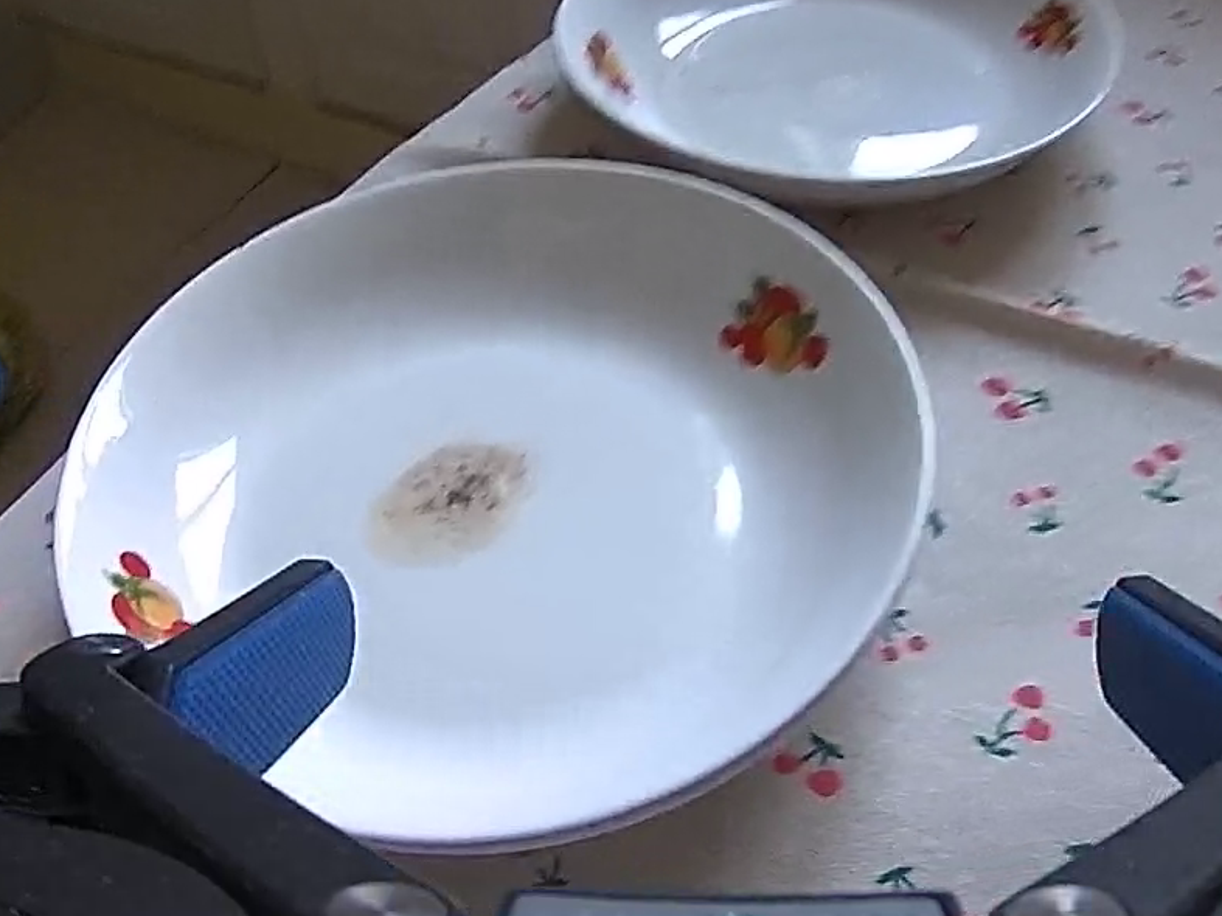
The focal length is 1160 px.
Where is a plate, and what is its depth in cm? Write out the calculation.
Location: (808, 48)
Edges: (558, 51), (1118, 51)
Size in pixels = 1118 - 558 = 560 px
True size ≈ 17.9 cm
Depth = focal length · true size / size in pixels = 1160 · 17.9 / 560 = 37.1 cm
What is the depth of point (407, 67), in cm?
111.9
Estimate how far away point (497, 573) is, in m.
0.24
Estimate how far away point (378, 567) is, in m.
0.24
